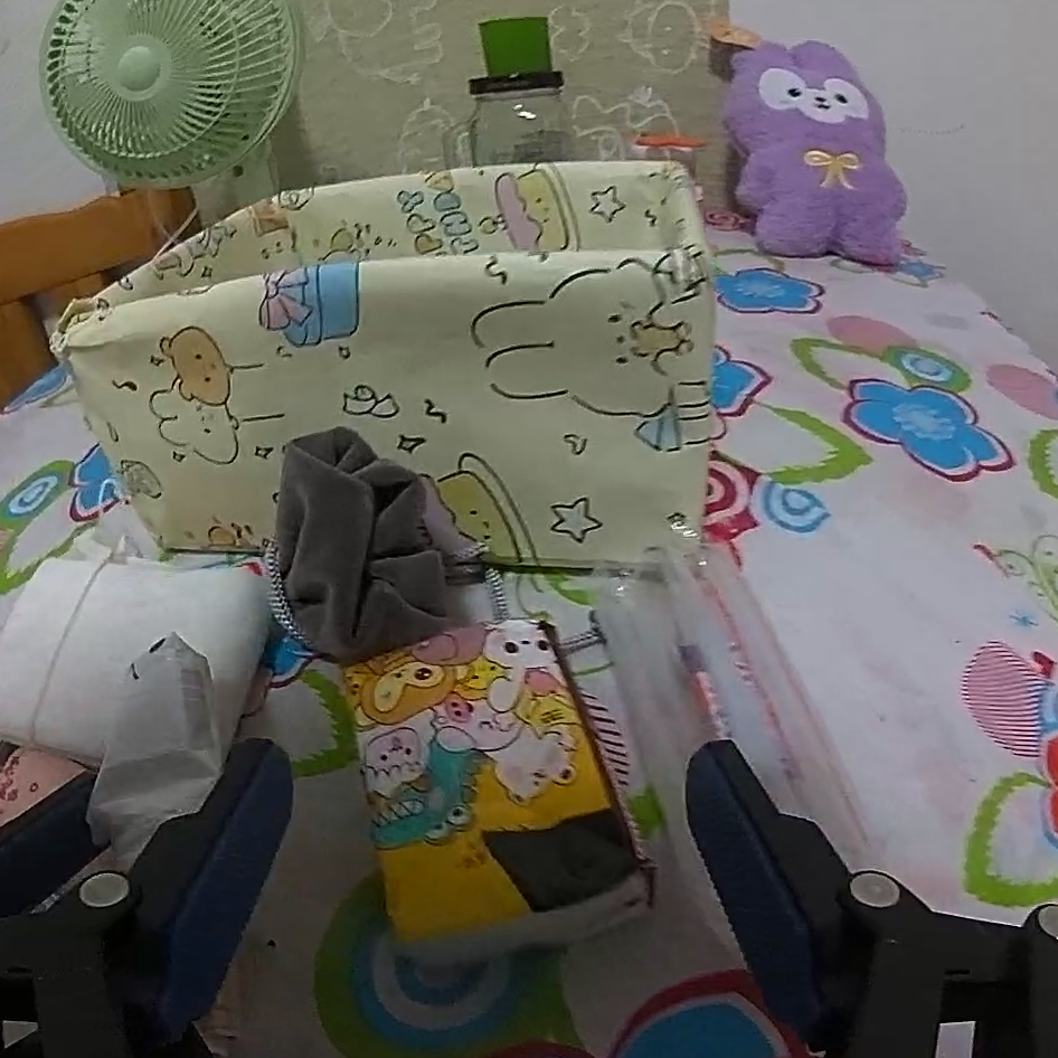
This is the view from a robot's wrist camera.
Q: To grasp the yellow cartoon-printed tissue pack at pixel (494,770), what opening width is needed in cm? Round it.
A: Roughly 5 cm
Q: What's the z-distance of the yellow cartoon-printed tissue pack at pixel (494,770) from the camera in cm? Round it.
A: Roughly 13 cm
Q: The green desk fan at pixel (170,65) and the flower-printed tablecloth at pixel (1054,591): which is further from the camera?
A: The green desk fan
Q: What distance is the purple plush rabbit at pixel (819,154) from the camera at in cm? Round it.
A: Roughly 40 cm
